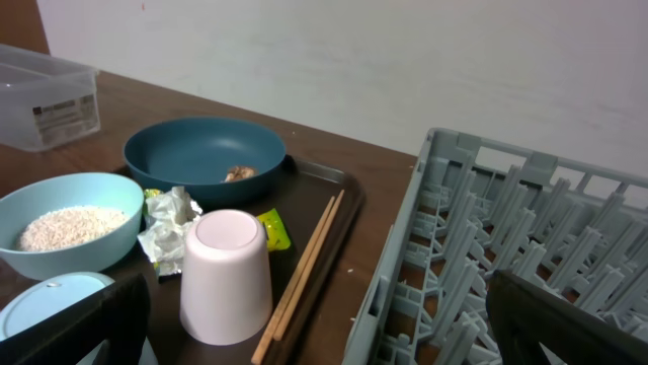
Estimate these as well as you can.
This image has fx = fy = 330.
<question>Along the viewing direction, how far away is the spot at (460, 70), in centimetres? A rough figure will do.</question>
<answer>Roughly 51 centimetres.</answer>
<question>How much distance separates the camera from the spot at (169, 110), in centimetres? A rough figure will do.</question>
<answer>Roughly 65 centimetres.</answer>
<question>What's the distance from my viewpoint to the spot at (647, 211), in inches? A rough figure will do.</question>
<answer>Roughly 13 inches.</answer>
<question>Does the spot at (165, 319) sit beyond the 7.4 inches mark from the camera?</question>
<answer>Yes.</answer>
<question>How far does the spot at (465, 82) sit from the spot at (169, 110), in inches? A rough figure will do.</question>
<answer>Roughly 21 inches.</answer>
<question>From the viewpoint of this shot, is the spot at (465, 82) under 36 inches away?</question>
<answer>Yes.</answer>
